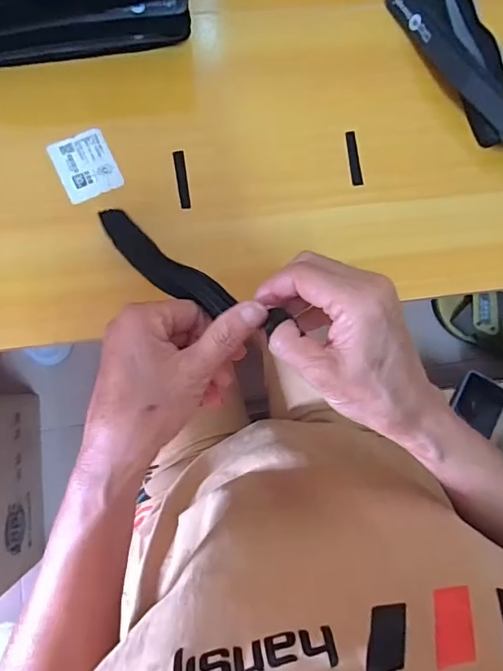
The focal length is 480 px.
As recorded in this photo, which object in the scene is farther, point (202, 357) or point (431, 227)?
point (431, 227)

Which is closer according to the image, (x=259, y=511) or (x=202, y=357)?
(x=202, y=357)

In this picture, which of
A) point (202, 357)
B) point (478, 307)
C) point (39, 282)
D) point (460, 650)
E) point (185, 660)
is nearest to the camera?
point (460, 650)

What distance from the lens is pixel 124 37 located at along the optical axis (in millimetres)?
427

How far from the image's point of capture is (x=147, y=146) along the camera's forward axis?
0.436m

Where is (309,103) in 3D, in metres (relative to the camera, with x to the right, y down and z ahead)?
(0.058, -0.230, 0.466)

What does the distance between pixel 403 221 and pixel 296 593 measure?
0.348 meters

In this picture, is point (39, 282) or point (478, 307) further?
point (478, 307)

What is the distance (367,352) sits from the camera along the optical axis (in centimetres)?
24.1

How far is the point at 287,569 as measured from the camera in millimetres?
249

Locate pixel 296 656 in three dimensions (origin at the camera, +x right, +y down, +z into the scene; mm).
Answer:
(19, 132, 201)

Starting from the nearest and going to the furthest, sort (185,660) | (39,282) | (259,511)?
(185,660) → (259,511) → (39,282)

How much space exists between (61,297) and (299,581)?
309mm

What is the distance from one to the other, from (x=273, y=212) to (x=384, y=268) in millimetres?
122

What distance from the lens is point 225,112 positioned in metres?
0.461

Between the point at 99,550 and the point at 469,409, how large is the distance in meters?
0.644

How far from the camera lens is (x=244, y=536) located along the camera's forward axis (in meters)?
0.288

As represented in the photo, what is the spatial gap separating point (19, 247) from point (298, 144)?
273mm

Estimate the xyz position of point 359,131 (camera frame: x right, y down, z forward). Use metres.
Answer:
(0.105, -0.197, 0.453)

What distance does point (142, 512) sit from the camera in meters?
0.473

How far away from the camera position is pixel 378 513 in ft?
0.925

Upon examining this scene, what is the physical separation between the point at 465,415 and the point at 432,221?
1.330ft

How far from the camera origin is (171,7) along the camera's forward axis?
403mm
